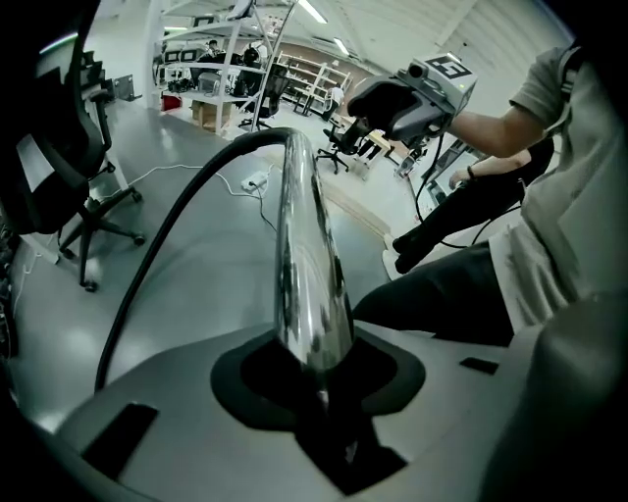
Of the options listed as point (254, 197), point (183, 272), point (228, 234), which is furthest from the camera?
point (254, 197)

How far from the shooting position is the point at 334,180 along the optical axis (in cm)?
207.4

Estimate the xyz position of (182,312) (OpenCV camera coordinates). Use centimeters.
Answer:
(-58.6, 28.6, 50.7)

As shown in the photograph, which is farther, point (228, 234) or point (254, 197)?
point (254, 197)

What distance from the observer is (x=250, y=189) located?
98.4 cm

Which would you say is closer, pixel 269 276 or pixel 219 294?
pixel 219 294

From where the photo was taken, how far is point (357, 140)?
1.975 meters

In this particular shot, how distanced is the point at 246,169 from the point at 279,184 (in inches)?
12.53

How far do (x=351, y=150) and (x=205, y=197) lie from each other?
2.041 m

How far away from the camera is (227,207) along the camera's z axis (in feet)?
2.808

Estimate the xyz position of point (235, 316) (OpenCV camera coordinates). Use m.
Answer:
(-0.358, 0.312, 0.604)

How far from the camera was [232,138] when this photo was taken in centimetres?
145.9

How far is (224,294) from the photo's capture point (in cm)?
62.9

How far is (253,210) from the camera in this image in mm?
923

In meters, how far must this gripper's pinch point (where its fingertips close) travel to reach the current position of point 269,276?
0.698

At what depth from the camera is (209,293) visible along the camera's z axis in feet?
1.972

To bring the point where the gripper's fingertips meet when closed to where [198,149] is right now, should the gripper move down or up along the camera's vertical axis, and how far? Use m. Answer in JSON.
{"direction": "up", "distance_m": 0.964}

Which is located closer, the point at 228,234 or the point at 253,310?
the point at 253,310

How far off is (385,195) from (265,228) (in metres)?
2.453

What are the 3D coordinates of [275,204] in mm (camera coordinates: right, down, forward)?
(-267, -317, 1014)

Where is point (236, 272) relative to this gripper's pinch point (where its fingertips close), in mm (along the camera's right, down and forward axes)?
(-395, 66, 594)

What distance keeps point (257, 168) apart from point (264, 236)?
0.715 metres

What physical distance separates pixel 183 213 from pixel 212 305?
22.98 inches

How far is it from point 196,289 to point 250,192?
0.726 m

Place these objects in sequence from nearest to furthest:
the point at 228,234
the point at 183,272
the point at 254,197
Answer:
the point at 183,272 → the point at 228,234 → the point at 254,197

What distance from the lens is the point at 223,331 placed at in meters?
0.550
